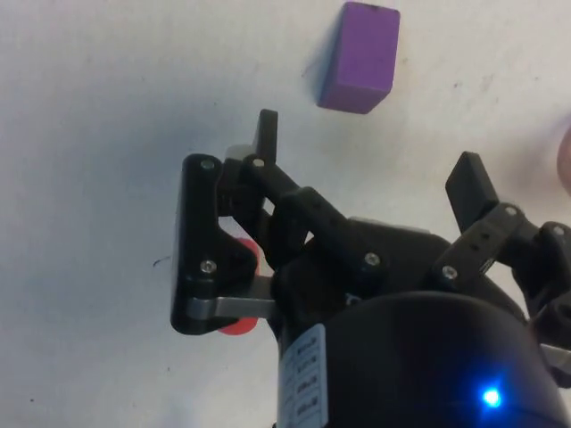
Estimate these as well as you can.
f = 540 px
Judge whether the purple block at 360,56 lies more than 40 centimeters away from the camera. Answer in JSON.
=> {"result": false}
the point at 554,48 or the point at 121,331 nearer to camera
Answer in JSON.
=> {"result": "point at 554,48"}
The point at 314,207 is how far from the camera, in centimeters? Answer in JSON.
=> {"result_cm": 15.5}
